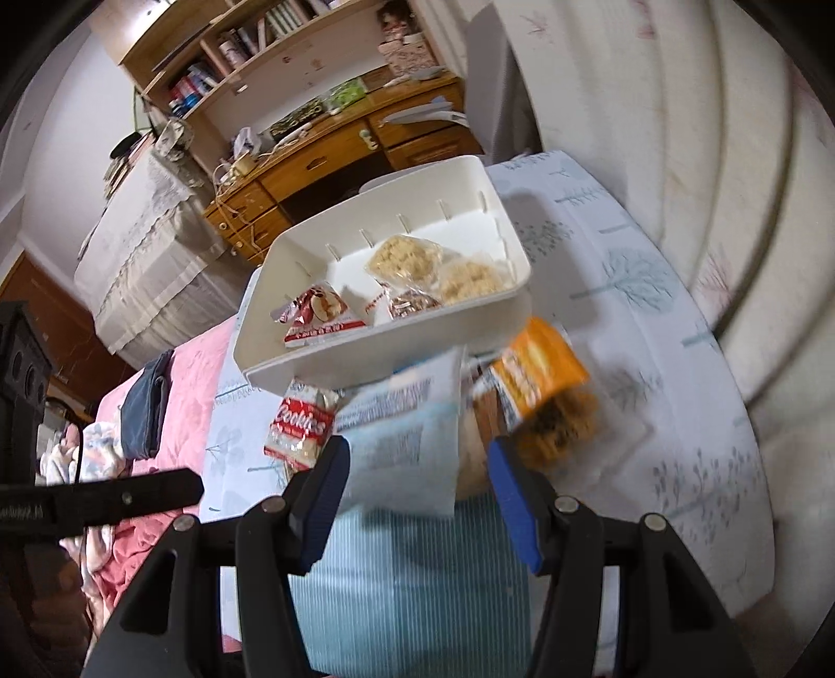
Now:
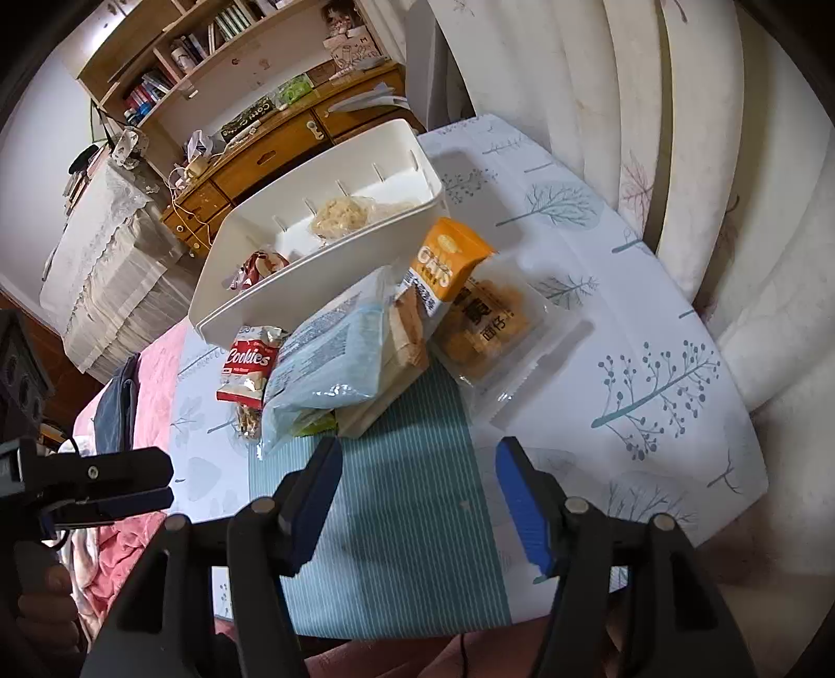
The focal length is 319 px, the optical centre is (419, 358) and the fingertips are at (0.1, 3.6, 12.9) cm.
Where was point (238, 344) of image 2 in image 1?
[290, 403]
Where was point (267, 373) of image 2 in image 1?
[322, 441]
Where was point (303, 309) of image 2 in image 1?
[362, 370]
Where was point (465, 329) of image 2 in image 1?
[537, 433]
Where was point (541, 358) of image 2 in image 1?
[605, 468]
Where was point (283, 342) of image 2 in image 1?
[340, 409]
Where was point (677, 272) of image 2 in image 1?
[740, 375]
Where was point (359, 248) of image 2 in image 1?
[433, 327]
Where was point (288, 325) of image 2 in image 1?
[345, 388]
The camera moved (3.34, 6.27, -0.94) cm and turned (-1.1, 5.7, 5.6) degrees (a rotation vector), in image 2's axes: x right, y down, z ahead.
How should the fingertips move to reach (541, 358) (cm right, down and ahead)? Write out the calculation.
In image 1: (605, 468)
Lens distortion: too large to triangulate
Depth by eye ≈ 21.8 cm
Right of the camera ≈ 8.7 cm
Down from the camera ≈ 0.0 cm
Offset = (right, down, depth) − fingertips = (8.7, 0.0, 21.8) − (0.1, 3.6, 12.9) = (8.6, -3.6, 8.9) cm
Would closing now pinch that exact spot? no
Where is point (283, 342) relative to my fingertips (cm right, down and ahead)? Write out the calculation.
In image 1: (340, 409)
Lens distortion: small
With the camera's turn undone = (340, 409) rotated by (1.1, -5.7, -5.6) degrees = (311, 413)
Parallax in y = 413 − 342 = 71 px
Pixels from centre = 413 − 358 = 55 px
Depth = (focal length × move down − pixels from centre × move ahead) ÷ parallax = (319 × 6.27 − 55 × (-0.94)) ÷ 71 = (2000.13 − (-51.7)) ÷ 71 = 2051.83 ÷ 71 = 28.9 cm
Right of the camera ≈ -13.2 cm
Down from the camera ≈ -1.6 cm
Offset = (right, down, depth) − fingertips = (-13.2, -1.6, 28.9) − (0.1, 3.6, 12.9) = (-13.3, -5.2, 16.0) cm
Would closing now pinch that exact spot? no
